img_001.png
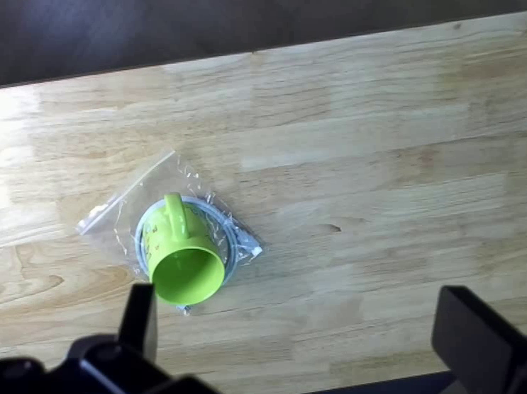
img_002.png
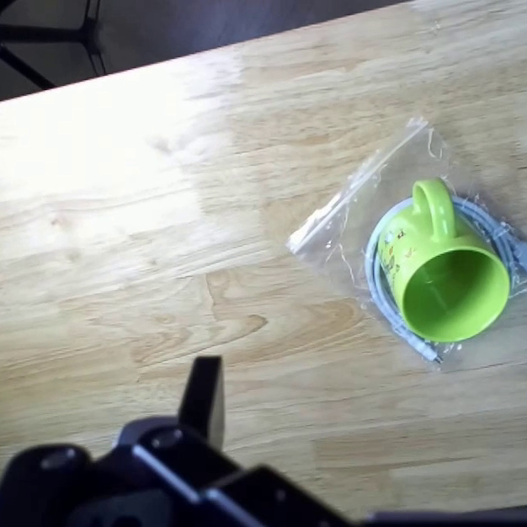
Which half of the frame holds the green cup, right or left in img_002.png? right
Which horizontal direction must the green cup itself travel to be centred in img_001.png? right
